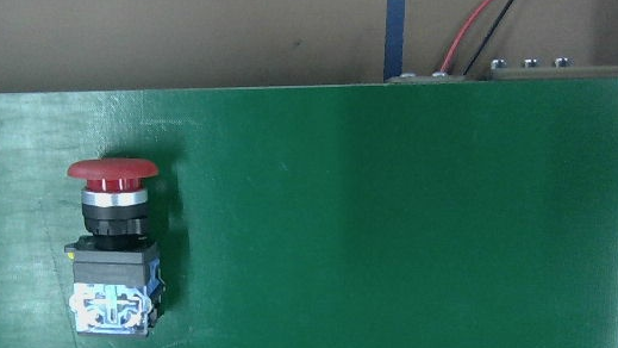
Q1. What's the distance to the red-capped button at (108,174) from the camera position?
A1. ~249 mm

